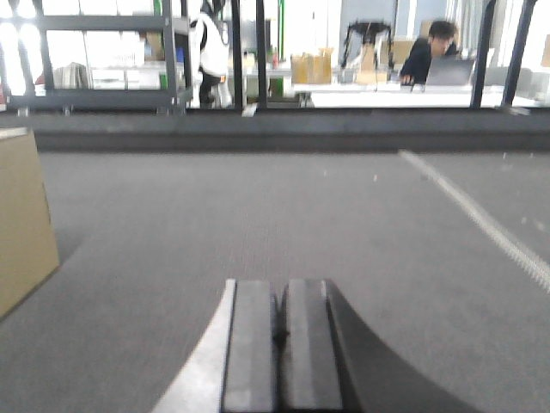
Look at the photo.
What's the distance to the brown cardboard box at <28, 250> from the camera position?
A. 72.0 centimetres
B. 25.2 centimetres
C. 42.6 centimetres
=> C
